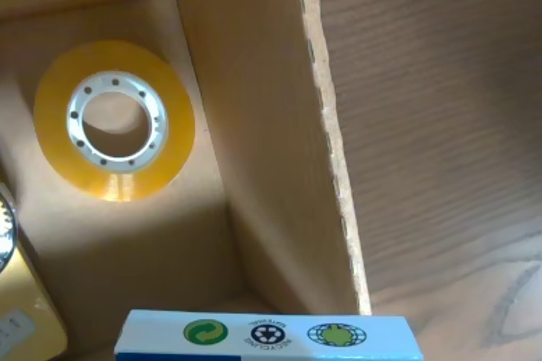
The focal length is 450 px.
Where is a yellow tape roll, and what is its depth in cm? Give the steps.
Position in the image: (105, 67)
Edges: (42, 77), (184, 162)
Apparent size = √((184 − 42)² + (162 − 77)²) = 165 px
Physical size ≈ 5.6 cm
Distance from the camera = focal length × physical size / apparent size = 450 × 5.6 / 165 = 15.3 cm
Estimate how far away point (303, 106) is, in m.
0.106
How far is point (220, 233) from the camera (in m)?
0.199
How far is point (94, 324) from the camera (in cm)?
18.9
